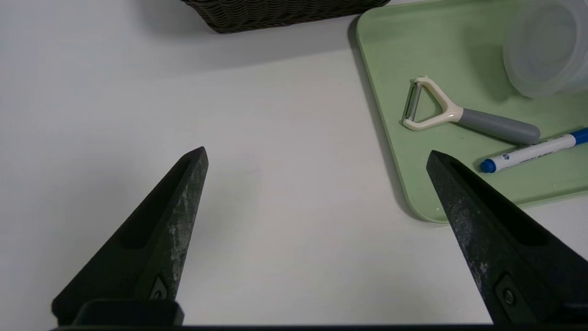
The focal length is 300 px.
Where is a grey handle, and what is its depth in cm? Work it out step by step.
Position in the image: (507, 129)
Opposite edges: (461, 117), (539, 137)
Size in the image = √((539 - 461)² + (137 - 117)²) = 81 px
Real size ≈ 8.2 cm
Distance from the camera = focal length · real size / size in the image = 300 · 8.2 / 81 = 30.4 cm
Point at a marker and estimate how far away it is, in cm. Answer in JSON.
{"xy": [503, 161], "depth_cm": 30.7}
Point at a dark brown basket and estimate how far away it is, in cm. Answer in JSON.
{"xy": [229, 15], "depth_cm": 32.2}
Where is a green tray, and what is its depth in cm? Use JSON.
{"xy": [435, 39], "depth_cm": 36.8}
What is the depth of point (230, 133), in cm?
32.8
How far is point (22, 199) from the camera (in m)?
0.303
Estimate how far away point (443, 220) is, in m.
0.302
